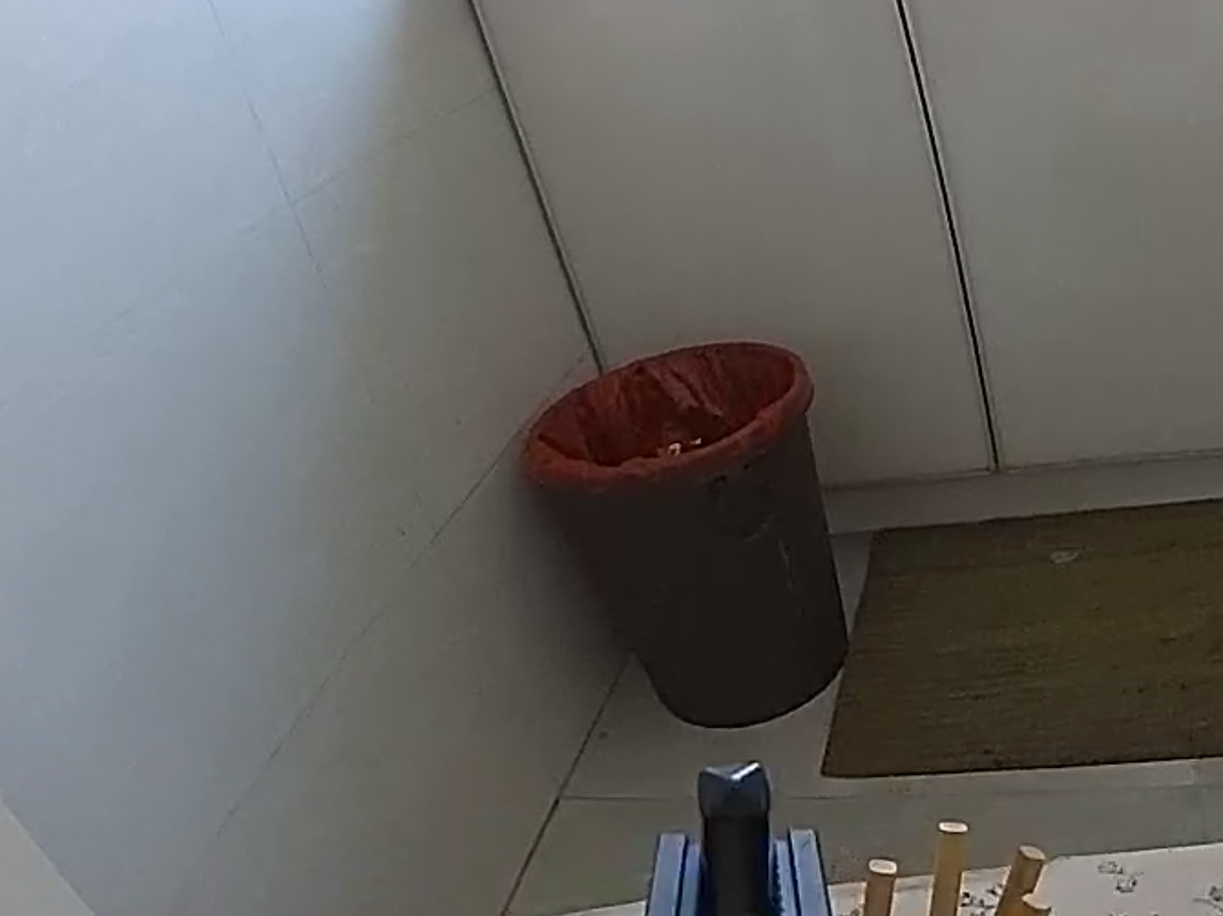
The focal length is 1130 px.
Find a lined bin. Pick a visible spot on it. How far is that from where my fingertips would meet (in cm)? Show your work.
Where the fingertips would meet: at (748, 906), depth ≈ 12.9 cm
Lined bin: at (705, 524), depth ≈ 92.9 cm
Ahead = object depth − fingertip depth = 92.9 − 12.9 = 80.0 cm
Right of the fingertips ≈ -2.9 cm
Down from the fingertips ≈ -9.6 cm
Straight-line distance = √(ahead² + right² + down²) = √(80.0² + (-2.9)² + (-9.6)²) = 80.6 cm
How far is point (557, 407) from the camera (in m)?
1.048
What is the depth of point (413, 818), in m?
0.846
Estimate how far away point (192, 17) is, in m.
0.631
